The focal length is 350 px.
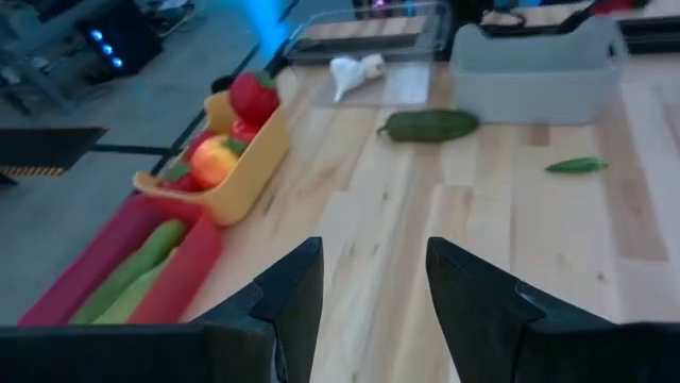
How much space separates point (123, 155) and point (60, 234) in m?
0.648

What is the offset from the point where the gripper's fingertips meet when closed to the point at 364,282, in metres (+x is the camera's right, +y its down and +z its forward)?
(0.013, 0.073, 0.254)

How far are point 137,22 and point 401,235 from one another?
384.6 cm

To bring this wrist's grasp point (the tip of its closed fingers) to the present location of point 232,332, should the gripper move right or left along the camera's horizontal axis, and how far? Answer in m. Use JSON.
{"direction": "left", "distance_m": 0.024}

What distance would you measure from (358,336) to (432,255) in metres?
0.258

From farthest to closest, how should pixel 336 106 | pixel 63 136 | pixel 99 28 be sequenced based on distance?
1. pixel 99 28
2. pixel 63 136
3. pixel 336 106

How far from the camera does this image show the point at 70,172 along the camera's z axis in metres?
2.305

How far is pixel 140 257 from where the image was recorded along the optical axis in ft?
1.308

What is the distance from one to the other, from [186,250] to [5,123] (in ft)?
13.328

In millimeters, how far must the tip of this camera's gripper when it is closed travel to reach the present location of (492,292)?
45

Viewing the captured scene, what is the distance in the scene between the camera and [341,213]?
1.419 ft

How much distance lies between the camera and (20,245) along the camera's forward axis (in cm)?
189.7

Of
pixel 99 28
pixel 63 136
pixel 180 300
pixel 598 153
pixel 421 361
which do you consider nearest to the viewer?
pixel 421 361

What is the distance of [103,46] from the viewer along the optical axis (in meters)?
3.087

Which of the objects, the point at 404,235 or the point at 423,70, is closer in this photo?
the point at 404,235

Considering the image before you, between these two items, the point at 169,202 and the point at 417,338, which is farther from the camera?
the point at 169,202

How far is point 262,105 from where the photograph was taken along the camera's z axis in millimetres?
464

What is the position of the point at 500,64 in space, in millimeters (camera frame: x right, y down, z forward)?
(247, -205, 535)

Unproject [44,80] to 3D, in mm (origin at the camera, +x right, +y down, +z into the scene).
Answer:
(-2521, -968, 2868)

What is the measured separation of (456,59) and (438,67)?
0.115 meters

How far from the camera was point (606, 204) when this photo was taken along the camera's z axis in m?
0.362

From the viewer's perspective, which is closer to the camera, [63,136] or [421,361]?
[421,361]

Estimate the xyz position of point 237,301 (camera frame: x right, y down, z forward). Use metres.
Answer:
(-0.020, 0.020, 0.066)

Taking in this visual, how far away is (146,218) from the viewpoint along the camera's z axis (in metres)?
0.445

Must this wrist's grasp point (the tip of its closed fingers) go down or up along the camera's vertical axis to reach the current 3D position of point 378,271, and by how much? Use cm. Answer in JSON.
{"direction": "down", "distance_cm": 6.3}

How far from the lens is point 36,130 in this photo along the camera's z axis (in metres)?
2.917

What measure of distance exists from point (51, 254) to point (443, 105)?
7.067ft
